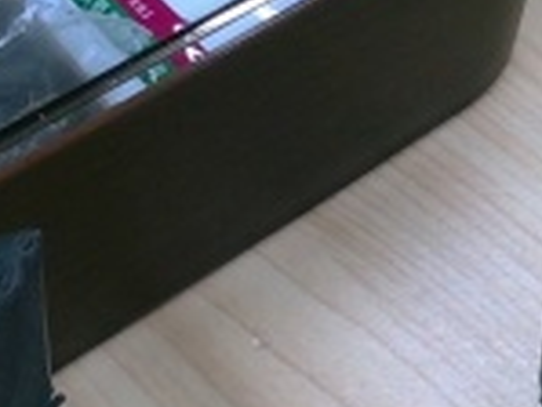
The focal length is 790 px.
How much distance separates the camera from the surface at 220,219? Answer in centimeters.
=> Around 16.4 centimeters.
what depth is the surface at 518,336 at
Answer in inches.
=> Maybe 6.6 inches.
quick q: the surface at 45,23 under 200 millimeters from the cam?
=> yes
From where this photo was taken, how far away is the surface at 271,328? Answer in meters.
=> Roughly 0.170 meters from the viewpoint.
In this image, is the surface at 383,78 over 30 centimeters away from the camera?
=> no
